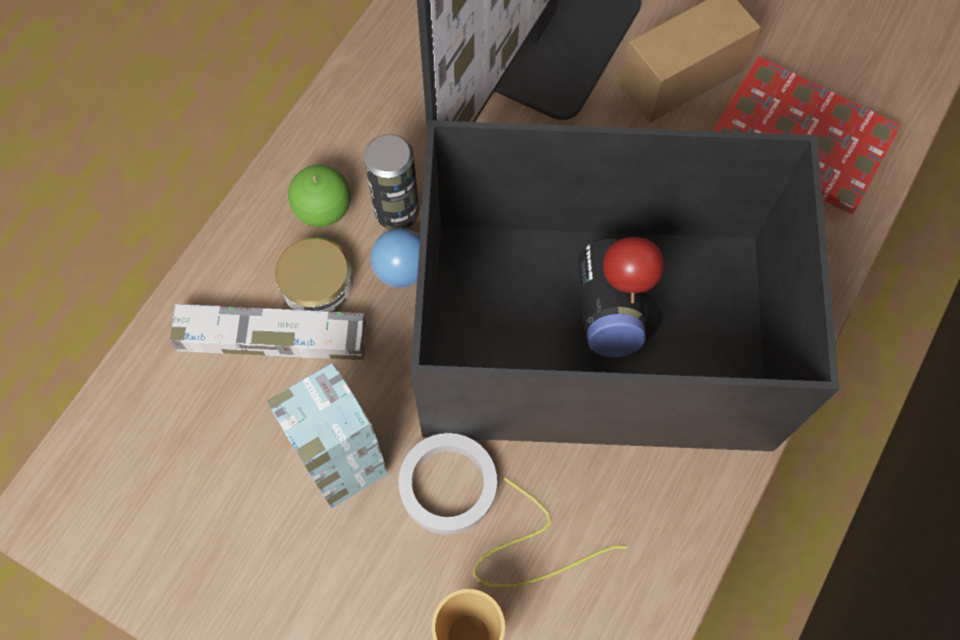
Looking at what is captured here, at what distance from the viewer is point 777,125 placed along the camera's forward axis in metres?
1.26

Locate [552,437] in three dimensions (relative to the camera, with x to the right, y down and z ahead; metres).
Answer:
(0.077, 0.125, 1.119)

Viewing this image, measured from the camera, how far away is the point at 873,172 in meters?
1.24

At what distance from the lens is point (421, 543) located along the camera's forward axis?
3.600 feet

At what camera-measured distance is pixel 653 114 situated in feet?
4.16

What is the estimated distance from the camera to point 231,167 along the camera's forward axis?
2203mm

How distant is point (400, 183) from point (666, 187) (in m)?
0.28

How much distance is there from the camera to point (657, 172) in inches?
43.03

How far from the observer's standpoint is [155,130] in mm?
2235

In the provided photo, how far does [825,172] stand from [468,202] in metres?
0.43

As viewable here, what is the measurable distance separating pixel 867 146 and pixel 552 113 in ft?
1.24

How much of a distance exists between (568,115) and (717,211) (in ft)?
0.76

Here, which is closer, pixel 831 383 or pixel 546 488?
pixel 831 383

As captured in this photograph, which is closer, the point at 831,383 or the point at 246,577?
the point at 831,383

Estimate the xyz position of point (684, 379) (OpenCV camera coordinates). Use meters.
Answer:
(0.181, 0.053, 0.933)

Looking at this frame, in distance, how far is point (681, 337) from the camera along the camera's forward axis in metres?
1.18

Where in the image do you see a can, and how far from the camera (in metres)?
(314,275), 1.171 metres

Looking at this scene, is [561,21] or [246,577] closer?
[246,577]
